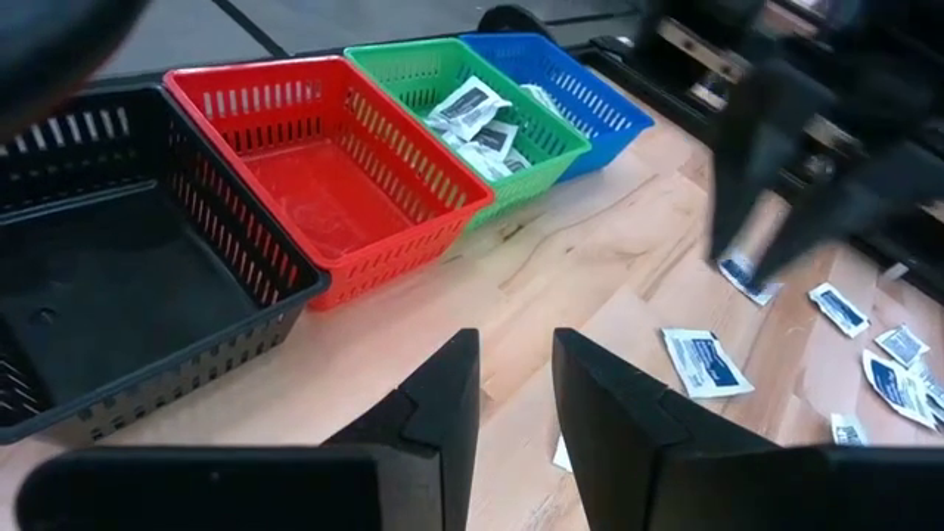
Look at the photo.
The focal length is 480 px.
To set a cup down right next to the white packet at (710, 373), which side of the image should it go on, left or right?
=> Right.
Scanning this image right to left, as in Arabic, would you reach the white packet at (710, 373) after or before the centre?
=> Before.
